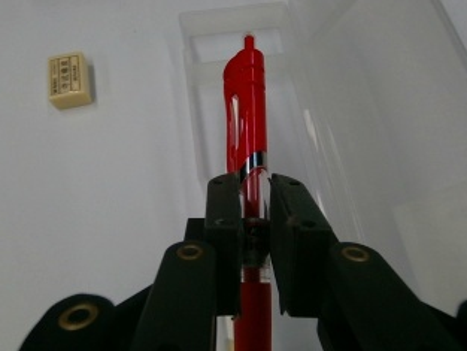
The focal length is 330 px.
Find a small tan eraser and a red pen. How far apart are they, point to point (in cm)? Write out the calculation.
Small tan eraser: at (67, 81), depth ≈ 19.9 cm
Red pen: at (243, 73), depth ≈ 9.9 cm
Gap across the image ≈ 10.5 cm
Depth gap = 19.9 - 9.9 = 10.0 cm
Straight-line distance = √(gap across the image² + depth gap²) = √(10.5² + 10.0²) = 14.5 cm
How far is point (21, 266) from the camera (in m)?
0.173
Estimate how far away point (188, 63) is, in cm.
21.6
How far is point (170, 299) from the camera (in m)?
0.055
